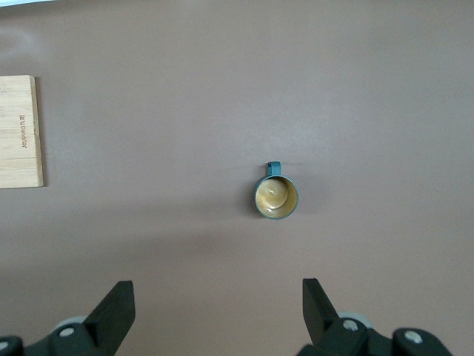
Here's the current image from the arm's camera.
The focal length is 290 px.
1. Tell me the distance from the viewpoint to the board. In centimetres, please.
The board sits about 60.6 cm away.
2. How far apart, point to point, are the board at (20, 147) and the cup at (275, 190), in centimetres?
roughly 55.4 cm
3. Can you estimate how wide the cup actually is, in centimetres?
Just about 8.9 cm.
